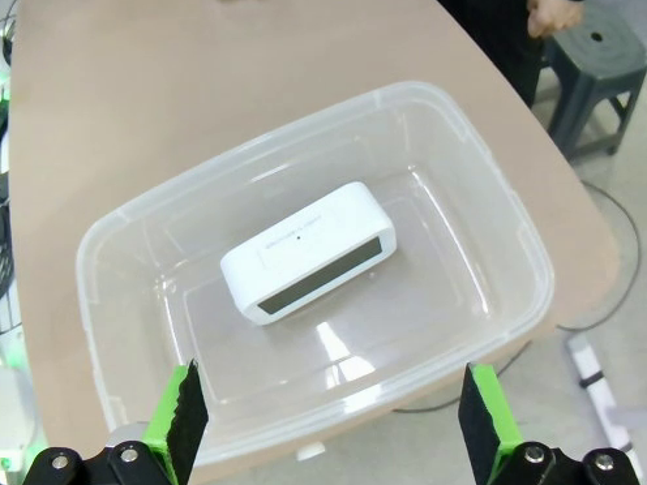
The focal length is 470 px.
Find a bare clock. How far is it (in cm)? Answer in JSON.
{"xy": [307, 252], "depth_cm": 35.1}
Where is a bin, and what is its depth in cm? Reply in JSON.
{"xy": [500, 254], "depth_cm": 34.6}
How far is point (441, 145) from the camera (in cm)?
37.4
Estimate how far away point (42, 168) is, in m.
0.548
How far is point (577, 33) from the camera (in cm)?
100.2
